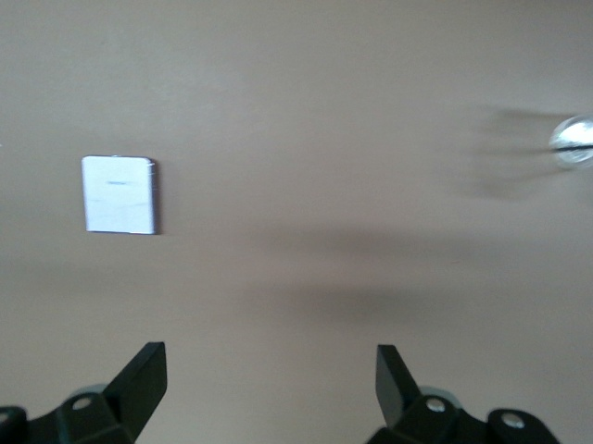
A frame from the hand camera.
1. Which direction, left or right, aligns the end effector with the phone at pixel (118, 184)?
left
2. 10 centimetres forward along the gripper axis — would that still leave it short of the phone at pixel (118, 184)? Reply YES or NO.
YES
